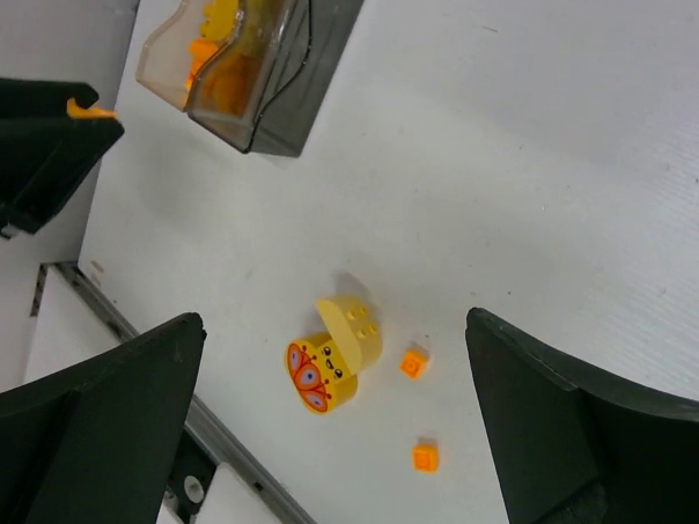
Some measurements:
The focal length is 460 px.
the spot at pixel (190, 303) vs the spot at pixel (534, 222) farther: The spot at pixel (190, 303).
the spot at pixel (306, 434) depth estimate: 412 millimetres.
foreground pick, the spot at pixel (32, 178) vs the spot at pixel (146, 266): The spot at pixel (32, 178).
